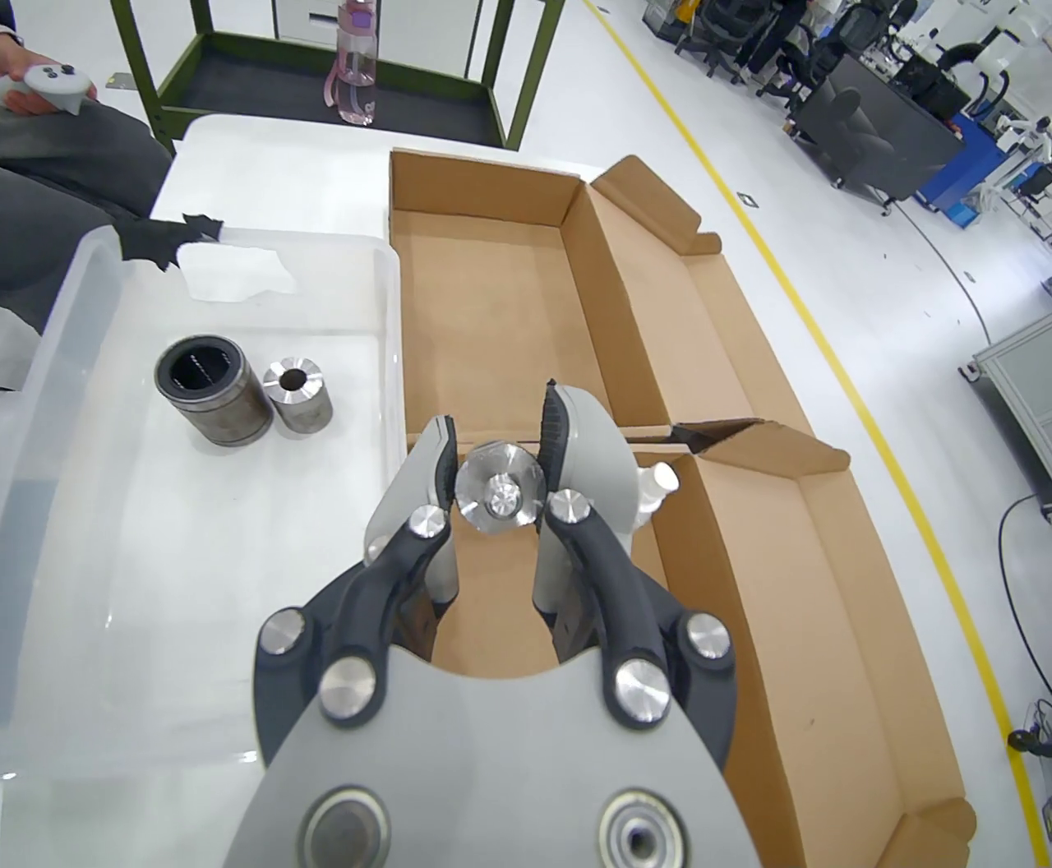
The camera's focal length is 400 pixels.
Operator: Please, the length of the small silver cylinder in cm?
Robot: approx. 6.0 cm
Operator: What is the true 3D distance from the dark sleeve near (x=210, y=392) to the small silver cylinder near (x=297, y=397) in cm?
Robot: approx. 5.0 cm
